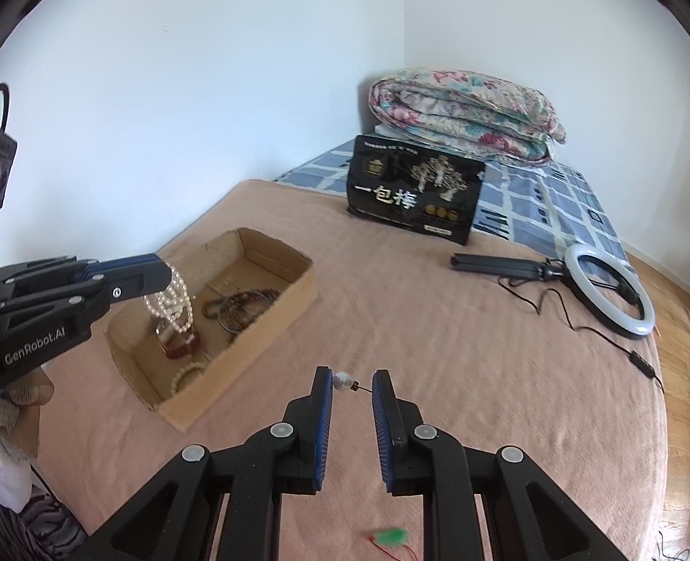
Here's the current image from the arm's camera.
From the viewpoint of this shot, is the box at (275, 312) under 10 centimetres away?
no
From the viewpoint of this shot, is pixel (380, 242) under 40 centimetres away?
no
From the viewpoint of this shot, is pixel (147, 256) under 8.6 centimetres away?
no
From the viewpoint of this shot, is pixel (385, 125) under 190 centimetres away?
yes
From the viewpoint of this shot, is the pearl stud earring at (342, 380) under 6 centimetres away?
no
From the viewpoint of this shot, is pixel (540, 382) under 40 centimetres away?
yes
